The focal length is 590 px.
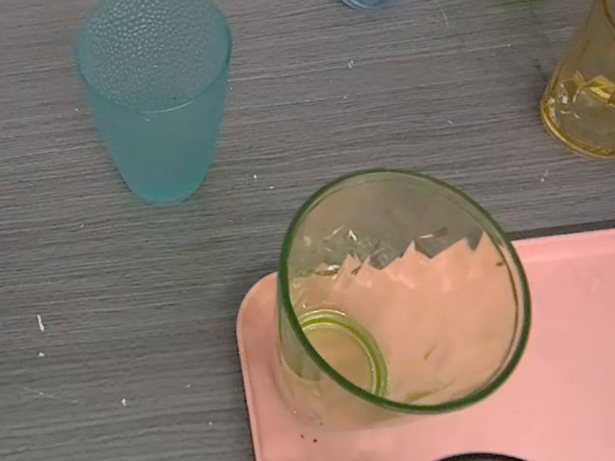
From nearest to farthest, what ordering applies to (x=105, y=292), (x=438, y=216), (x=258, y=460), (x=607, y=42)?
1. (x=438, y=216)
2. (x=258, y=460)
3. (x=105, y=292)
4. (x=607, y=42)

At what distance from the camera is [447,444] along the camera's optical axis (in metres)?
0.346

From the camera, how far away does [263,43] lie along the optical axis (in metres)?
0.439

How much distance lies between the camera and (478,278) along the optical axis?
0.249 meters

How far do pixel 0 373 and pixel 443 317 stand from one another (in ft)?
0.778

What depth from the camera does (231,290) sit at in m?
0.359

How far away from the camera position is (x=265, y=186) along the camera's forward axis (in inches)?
15.41

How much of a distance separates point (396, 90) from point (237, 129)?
0.114 meters

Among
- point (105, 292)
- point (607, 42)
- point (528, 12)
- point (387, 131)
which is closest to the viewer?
point (105, 292)

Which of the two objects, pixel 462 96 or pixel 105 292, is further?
pixel 462 96

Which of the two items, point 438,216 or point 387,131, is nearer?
point 438,216

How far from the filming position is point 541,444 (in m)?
0.355

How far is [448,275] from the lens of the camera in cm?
26.4

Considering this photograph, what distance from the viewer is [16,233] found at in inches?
13.64

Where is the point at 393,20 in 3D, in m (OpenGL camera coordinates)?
(0.059, 0.148, -0.464)

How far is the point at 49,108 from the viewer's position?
387 millimetres

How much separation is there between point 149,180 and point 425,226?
0.529ft

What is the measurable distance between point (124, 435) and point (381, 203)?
0.184 m

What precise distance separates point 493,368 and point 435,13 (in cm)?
31.8

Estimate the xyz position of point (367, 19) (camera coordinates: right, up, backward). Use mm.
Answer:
(41, 149, -461)

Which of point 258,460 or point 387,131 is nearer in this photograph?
point 258,460

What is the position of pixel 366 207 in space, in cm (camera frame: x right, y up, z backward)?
(2.0, 0.9, -25.0)

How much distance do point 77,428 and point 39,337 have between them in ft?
0.179
